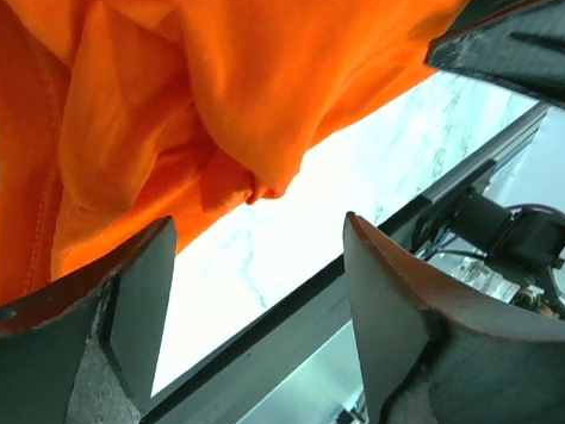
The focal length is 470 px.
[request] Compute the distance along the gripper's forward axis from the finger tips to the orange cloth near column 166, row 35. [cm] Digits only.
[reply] 3.4
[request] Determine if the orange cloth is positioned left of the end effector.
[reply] Yes
